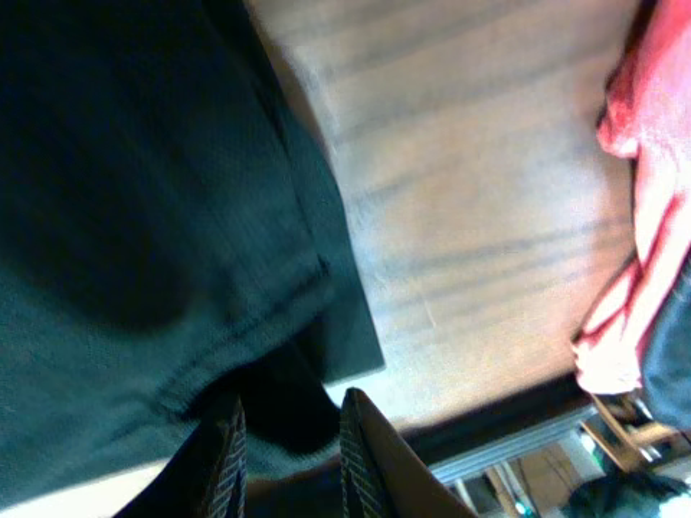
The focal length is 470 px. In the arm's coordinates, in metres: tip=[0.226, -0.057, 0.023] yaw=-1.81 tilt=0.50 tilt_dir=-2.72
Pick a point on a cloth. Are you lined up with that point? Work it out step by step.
Cloth: pixel (678, 117)
Going straight down, the gripper lands at: (247, 307)
Offset right in the image ≈ 0.096 m
Offset up in the image ≈ 0.042 m
Image right, in the arm's axes = (cos(yaw), sin(yaw)) = (cos(-1.81), sin(-1.81)) = (-0.237, -0.972)
Image up, in the arm's axes = (-sin(yaw), cos(yaw)) = (0.972, -0.237)
Move = offset right × image right + offset up × image up = 0.096 × (-0.237, -0.972) + 0.042 × (0.972, -0.237) = (0.018, -0.103) m
Goal = tip + move = (0.226, -0.057) + (0.018, -0.103) = (0.244, -0.160) m
Distance to move = √(0.018² + (-0.103)²) = 0.105 m
Lined up (within 0.02 m)? 0.105 ≥ 0.02, so no
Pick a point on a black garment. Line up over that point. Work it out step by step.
Black garment: pixel (94, 261)
Going straight down, the gripper lands at: (247, 307)
Offset right in the image ≈ -0.029 m
Offset up in the image ≈ 0.026 m
Image right, in the arm's axes = (cos(yaw), sin(yaw)) = (cos(-1.81), sin(-1.81)) = (-0.237, -0.972)
Image up, in the arm's axes = (-sin(yaw), cos(yaw)) = (0.972, -0.237)
Move = offset right × image right + offset up × image up = -0.029 × (-0.237, -0.972) + 0.026 × (0.972, -0.237) = (0.032, 0.022) m
Goal = tip + move = (0.226, -0.057) + (0.032, 0.022) = (0.258, -0.035) m
Distance to move = √(0.032² + 0.022²) = 0.039 m
Lined up to begin with (within 0.02 m)? 0.039 ≥ 0.02, so no
